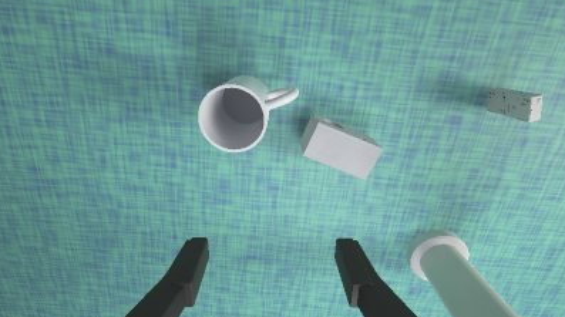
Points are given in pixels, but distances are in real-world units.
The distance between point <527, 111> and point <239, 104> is 0.336 m.
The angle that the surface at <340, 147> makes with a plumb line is 90 deg.
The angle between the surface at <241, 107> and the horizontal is 0 deg.
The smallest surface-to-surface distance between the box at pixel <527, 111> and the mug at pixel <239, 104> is 0.252 m.
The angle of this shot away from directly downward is 21 deg.
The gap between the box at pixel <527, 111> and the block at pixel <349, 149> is 0.158 m.
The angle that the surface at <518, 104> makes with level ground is 90 deg.
